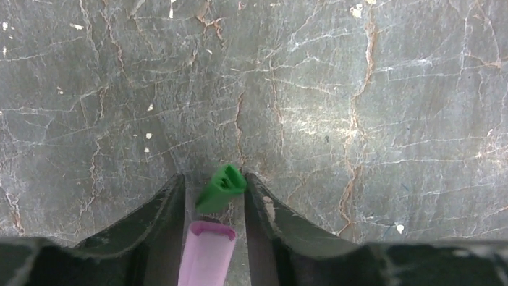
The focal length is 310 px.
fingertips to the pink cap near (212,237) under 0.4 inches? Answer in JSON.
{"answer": false}

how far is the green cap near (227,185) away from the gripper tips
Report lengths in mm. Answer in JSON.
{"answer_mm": 7}

